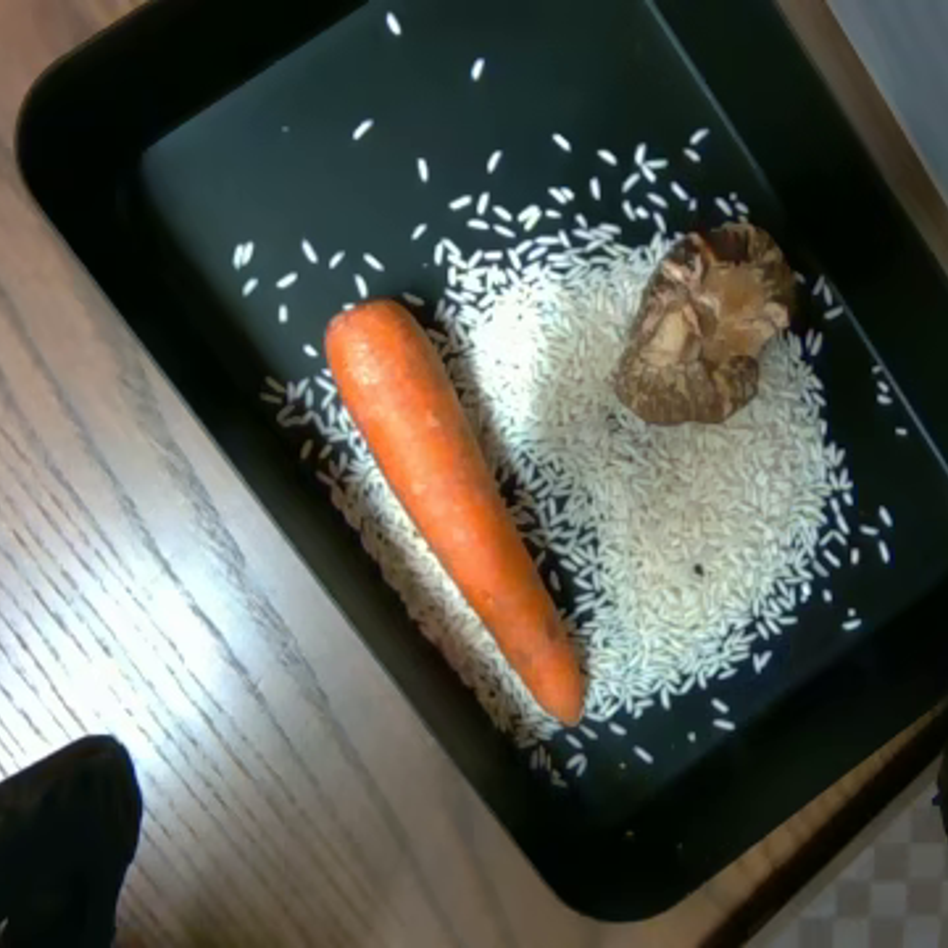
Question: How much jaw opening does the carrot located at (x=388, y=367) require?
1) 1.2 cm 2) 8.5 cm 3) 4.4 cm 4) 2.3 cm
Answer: 4) 2.3 cm

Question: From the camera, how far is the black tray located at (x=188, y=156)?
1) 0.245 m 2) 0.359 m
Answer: 1) 0.245 m

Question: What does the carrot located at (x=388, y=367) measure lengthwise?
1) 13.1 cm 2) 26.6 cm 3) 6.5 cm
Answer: 1) 13.1 cm

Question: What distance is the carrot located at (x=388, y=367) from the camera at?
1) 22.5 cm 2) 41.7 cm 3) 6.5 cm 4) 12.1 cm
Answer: 1) 22.5 cm

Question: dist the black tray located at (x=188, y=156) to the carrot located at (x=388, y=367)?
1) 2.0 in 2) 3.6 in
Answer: 2) 3.6 in

